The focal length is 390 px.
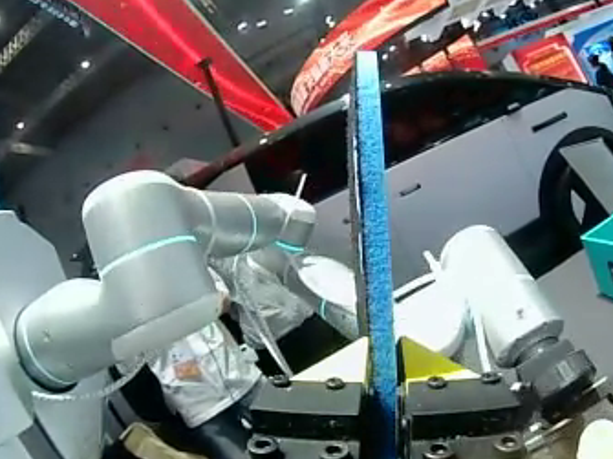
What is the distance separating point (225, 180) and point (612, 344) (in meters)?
2.672

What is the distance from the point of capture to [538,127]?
238.8 centimetres

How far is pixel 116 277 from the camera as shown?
0.375 meters

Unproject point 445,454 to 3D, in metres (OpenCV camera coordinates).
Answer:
(0.025, 0.046, 0.065)

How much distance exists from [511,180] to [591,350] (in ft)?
7.425

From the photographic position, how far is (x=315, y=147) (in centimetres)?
278.1

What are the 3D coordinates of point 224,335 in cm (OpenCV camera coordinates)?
(-33.5, 41.6, 147.8)

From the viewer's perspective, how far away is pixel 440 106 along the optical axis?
2560 millimetres

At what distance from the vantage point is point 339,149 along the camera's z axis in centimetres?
276.7

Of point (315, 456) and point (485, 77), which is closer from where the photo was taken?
point (315, 456)

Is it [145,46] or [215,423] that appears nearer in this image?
[215,423]

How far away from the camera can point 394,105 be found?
261.8 cm

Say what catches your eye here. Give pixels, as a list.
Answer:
- insole [374,236]

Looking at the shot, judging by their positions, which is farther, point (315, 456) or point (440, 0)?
point (440, 0)

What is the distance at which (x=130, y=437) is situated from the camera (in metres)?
1.775

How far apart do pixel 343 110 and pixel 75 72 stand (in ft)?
16.916

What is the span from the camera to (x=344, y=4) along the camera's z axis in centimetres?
613.9

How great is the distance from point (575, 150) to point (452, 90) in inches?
76.53
